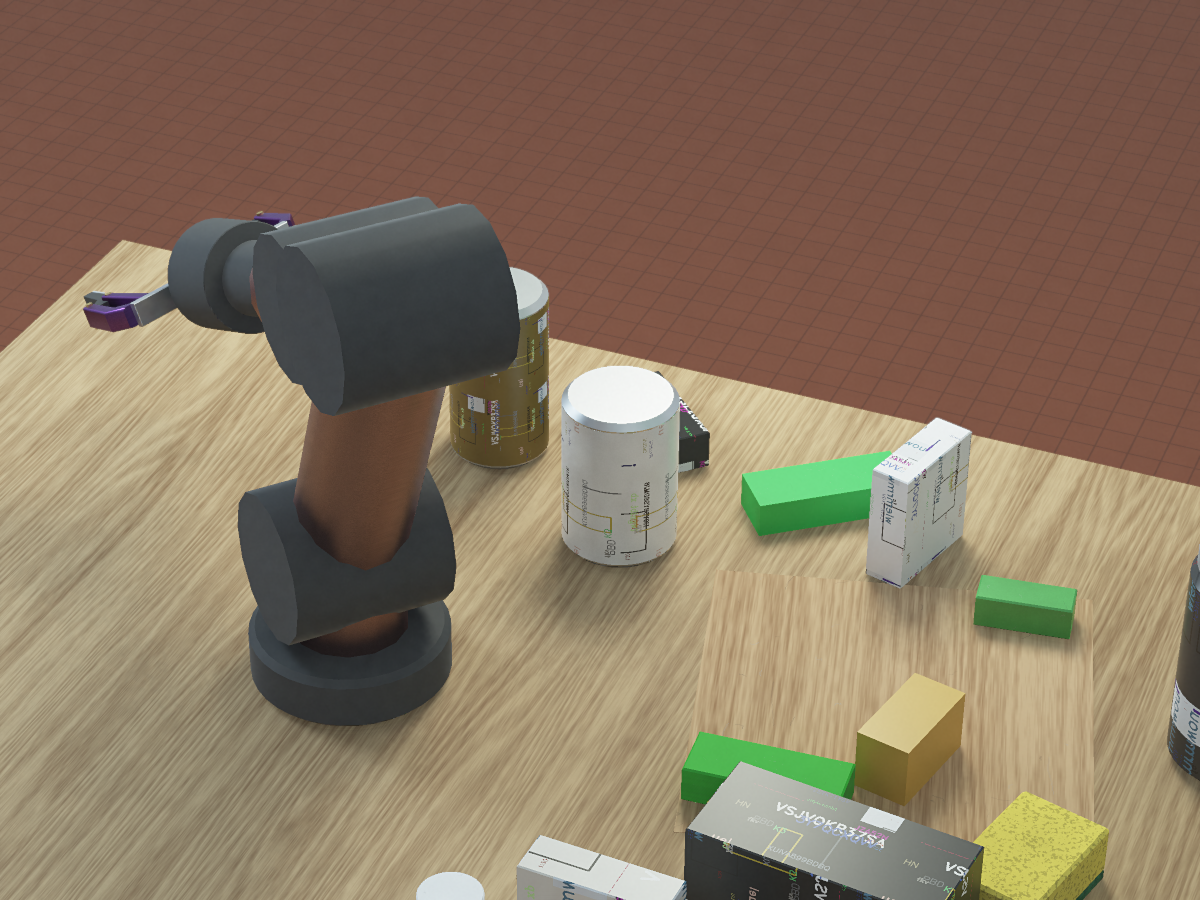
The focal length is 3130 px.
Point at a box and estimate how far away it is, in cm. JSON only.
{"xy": [918, 502], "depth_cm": 194.7}
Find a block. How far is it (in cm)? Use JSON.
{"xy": [909, 739], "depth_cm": 178.6}
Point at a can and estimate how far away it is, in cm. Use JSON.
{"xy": [619, 466], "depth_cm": 194.0}
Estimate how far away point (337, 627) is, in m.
1.83
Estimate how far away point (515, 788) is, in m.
1.81
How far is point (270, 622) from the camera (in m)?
1.85
